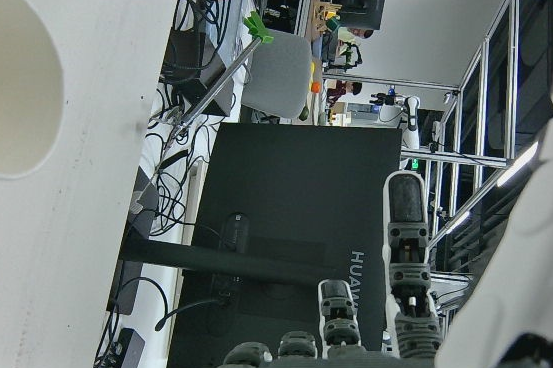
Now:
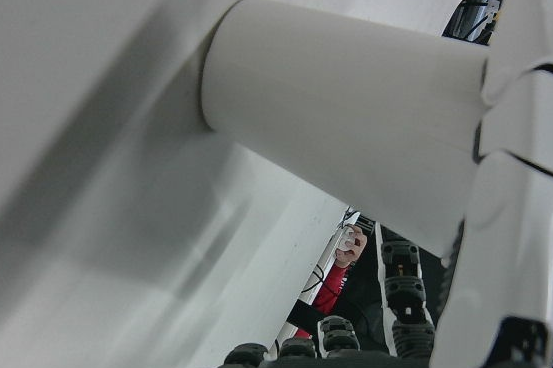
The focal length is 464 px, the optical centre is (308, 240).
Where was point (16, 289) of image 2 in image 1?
out of view
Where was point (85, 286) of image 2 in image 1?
out of view
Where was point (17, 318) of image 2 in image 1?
out of view
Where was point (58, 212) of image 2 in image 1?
out of view
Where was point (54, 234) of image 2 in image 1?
out of view
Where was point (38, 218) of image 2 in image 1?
out of view
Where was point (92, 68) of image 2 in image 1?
out of view
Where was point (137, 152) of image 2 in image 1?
out of view
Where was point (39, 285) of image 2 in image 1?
out of view
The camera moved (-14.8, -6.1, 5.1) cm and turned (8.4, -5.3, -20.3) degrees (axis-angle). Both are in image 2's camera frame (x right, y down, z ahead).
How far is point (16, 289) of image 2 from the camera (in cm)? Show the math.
Same point in image 1: out of view, so can't triangulate
Depth by eye ≈ 13.2 cm
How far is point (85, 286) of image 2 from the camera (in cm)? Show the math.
Same point in image 1: out of view, so can't triangulate
Depth by eye ≈ 16.1 cm
